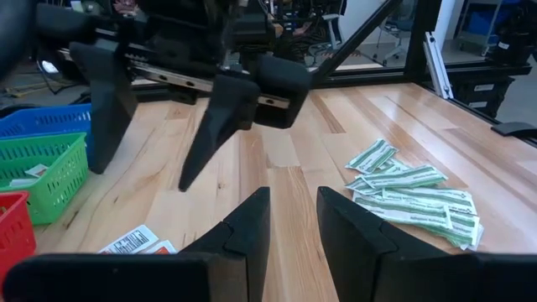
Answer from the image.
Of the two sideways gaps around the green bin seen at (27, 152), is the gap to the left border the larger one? no
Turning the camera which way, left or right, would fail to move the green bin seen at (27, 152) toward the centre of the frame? right
